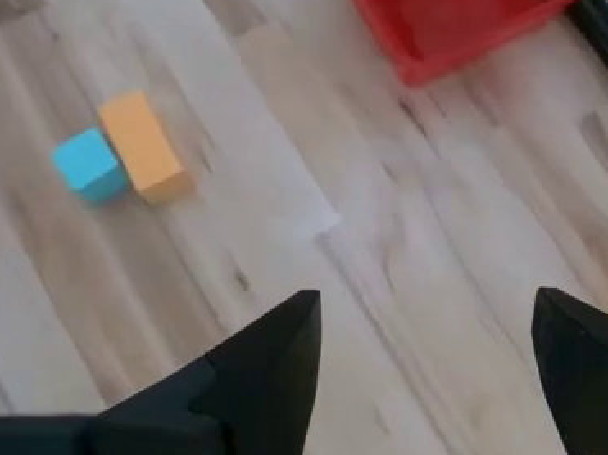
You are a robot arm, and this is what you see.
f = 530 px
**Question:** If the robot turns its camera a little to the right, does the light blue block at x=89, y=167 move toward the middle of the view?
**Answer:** no

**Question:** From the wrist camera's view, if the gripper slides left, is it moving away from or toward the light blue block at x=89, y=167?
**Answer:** toward

